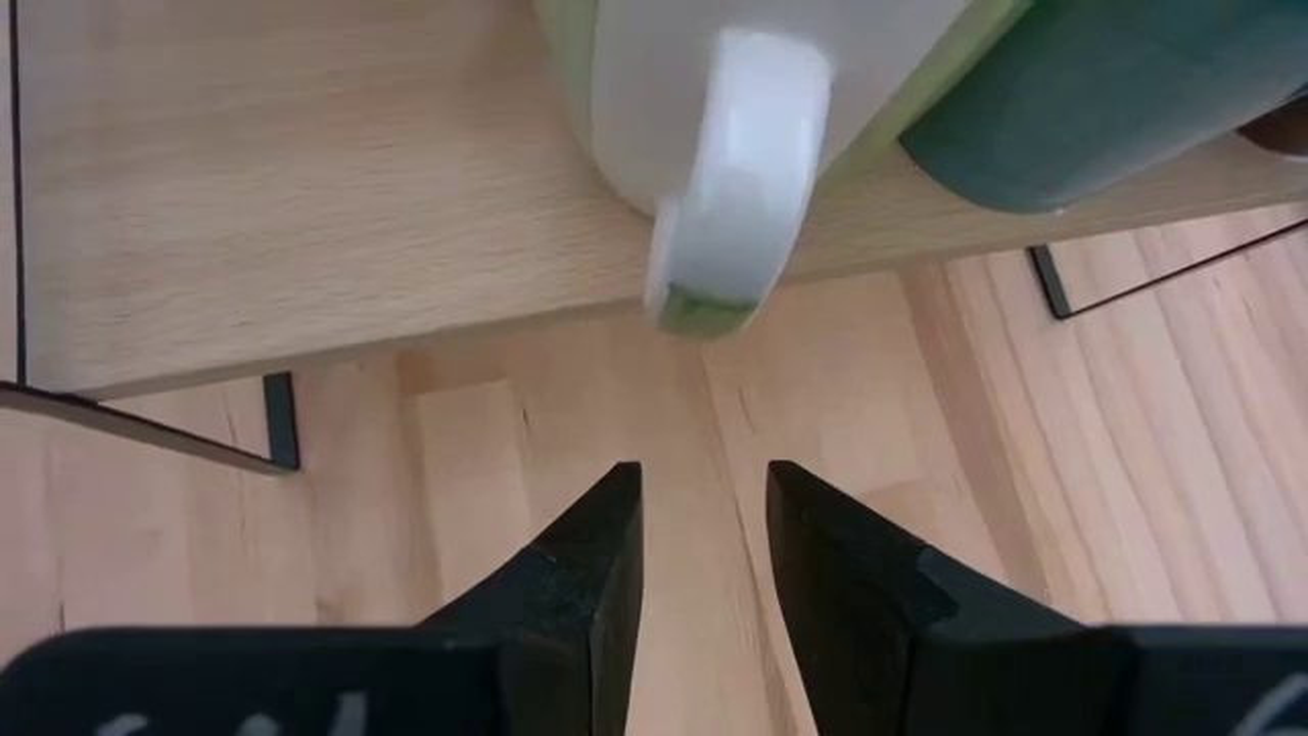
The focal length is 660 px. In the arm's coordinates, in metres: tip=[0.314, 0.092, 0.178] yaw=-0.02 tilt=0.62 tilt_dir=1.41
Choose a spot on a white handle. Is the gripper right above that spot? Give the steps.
White handle: at (724, 227)
Going straight down, the gripper lands at: (627, 525)
Offset right in the picture ≈ -0.005 m (measured in the arm's xy plane; from this camera angle, the point appears right of the landing spot)
Offset up in the picture ≈ 0.029 m
Picture right, in the arm's axes = (cos(yaw), sin(yaw)) = (cos(-0.02), sin(-0.02)) = (1.000, -0.020)
Picture up, in the arm's axes = (-sin(yaw), cos(yaw)) = (0.020, 1.000)
Move = offset right × picture right + offset up × picture up = -0.005 × (1.000, -0.020) + 0.029 × (0.020, 1.000) = (-0.004, 0.029) m
Target = tip + move = (0.314, 0.092) + (-0.004, 0.029) = (0.310, 0.121) m
Length of the move = √((-0.004)² + 0.029²) = 0.029 m
Lined up (within 0.02 m)? 0.029 ≥ 0.02, so no
